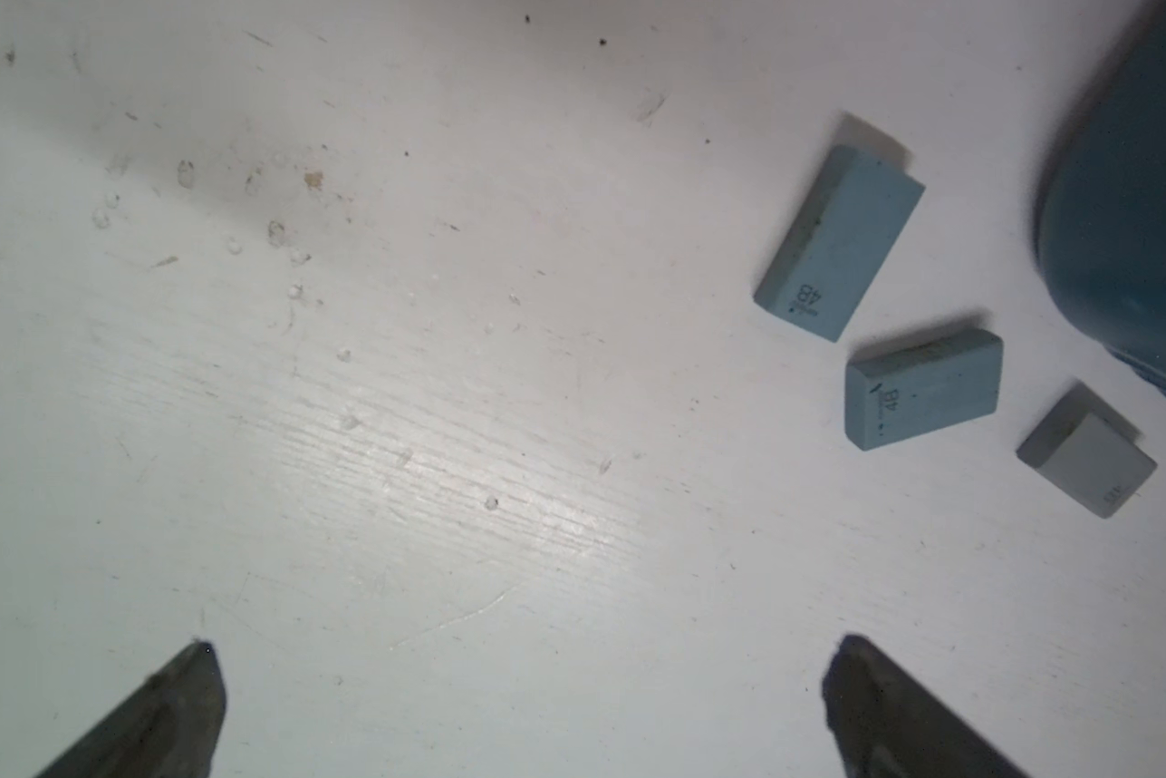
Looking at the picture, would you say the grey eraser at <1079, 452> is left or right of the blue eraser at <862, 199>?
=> right
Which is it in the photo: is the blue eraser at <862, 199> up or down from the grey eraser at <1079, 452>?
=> up
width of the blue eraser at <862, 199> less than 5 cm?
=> yes
